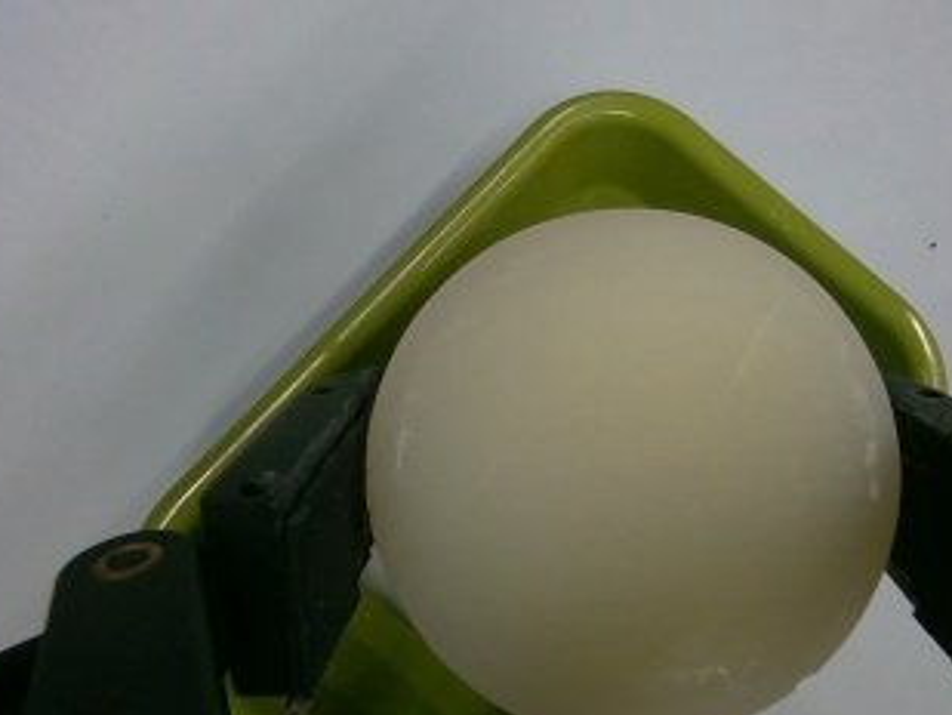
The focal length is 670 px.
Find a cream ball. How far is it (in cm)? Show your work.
Pixel: (633, 439)
Edges: (368, 474), (898, 474)
Size in pixels = 898 - 368 = 530 px
Real size ≈ 6.3 cm
Depth = focal length · real size / size in pixels = 670 · 6.3 / 530 = 8.0 cm
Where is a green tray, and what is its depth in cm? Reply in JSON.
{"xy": [608, 152], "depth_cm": 13.2}
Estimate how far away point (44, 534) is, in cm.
13.3
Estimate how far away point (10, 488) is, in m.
0.13
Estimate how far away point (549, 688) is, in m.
0.08
